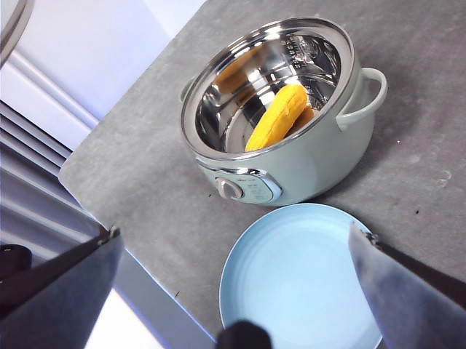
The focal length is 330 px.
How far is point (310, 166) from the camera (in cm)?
37.9
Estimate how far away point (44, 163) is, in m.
1.498
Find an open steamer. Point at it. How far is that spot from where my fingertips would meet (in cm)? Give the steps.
Where the fingertips would meet: at (238, 236), depth: about 13.4 cm
Open steamer: at (320, 158), depth: about 37.5 cm
Forward = object depth - fingertip depth = 37.5 - 13.4 = 24.1 cm
Right of the fingertips: about 9.4 cm
Down from the fingertips: about -4.3 cm
Straight-line distance = sqrt(forward^2 + right^2 + down^2) = sqrt(24.1^2 + 9.4^2 + (-4.3)^2) = 26.2 cm
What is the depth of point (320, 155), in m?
0.372
